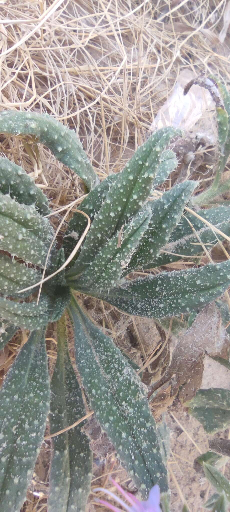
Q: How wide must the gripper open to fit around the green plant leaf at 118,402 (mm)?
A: 29
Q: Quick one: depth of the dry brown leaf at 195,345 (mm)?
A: 231
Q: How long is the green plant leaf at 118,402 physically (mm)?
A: 116
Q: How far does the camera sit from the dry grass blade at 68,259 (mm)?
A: 221
